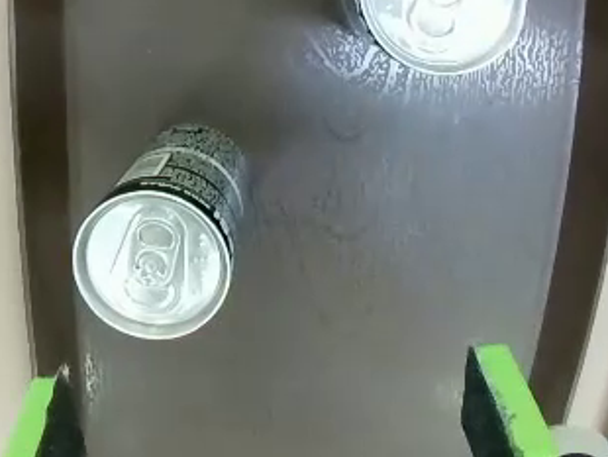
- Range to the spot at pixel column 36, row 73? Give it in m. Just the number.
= 0.300
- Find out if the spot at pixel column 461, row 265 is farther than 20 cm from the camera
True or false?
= true
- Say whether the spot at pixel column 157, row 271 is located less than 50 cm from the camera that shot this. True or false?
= true
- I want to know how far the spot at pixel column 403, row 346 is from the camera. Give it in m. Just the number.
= 0.373
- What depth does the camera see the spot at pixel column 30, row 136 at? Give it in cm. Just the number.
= 30.6
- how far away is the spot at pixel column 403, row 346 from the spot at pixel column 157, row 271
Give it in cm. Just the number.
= 18.5
